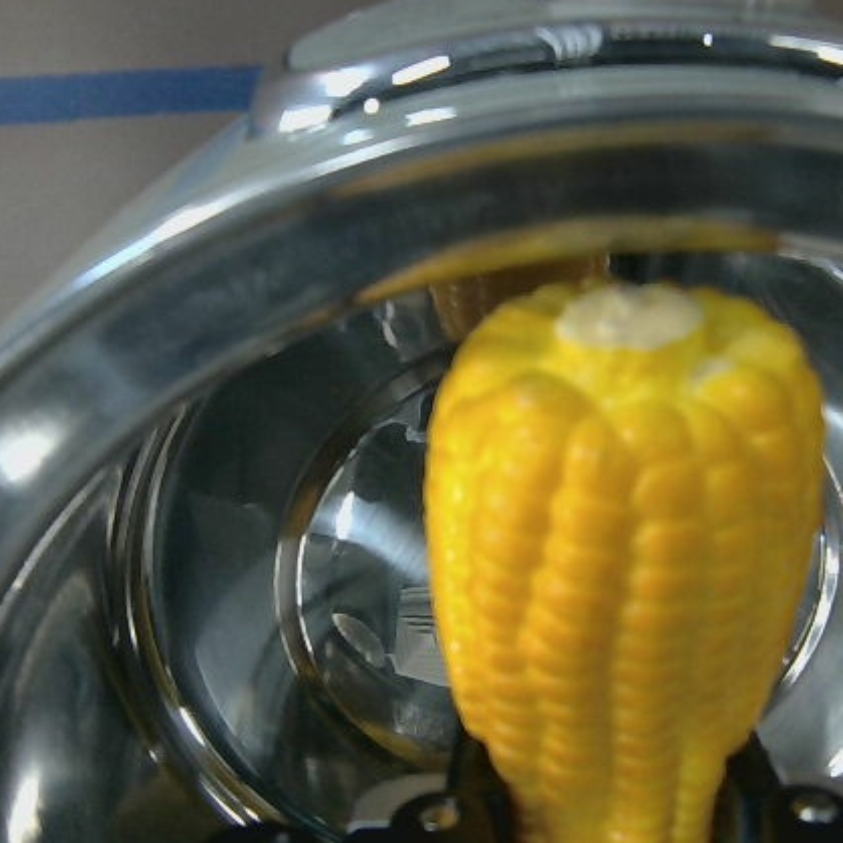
Fingertips to the corn at pixel column 626, row 475: how far?
(a) 3.1 in
(b) 5.1 in
(c) 1.2 in
(d) 1.9 in
a
